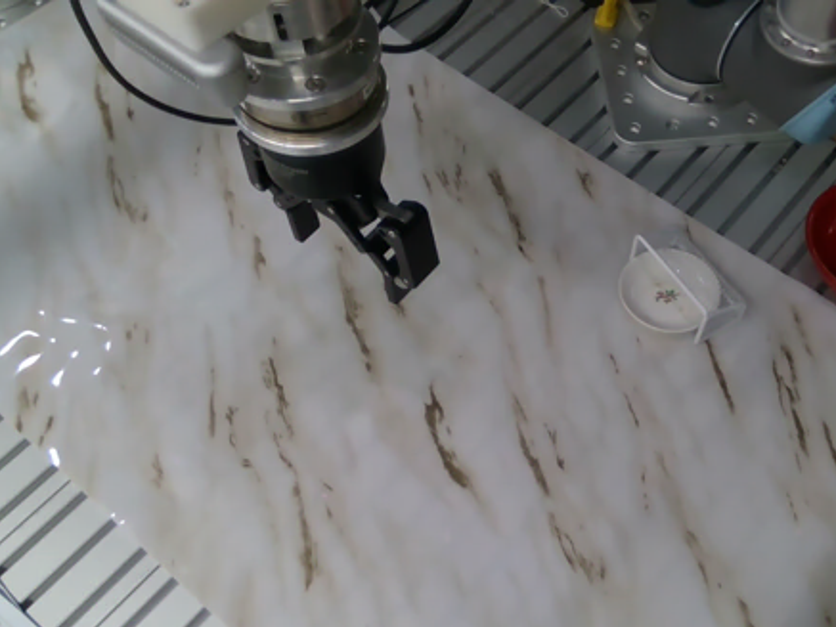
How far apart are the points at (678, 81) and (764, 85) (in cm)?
13.2
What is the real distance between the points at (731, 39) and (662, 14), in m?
0.092
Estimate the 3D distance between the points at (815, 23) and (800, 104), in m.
0.090
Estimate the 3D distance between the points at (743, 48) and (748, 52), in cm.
0.8
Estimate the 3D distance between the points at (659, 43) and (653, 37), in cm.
1.7
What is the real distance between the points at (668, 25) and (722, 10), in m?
0.068
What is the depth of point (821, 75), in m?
0.842
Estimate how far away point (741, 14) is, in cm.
89.6
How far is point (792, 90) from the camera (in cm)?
86.9
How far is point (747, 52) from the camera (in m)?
0.896
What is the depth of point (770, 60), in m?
0.862
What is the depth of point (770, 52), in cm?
85.6
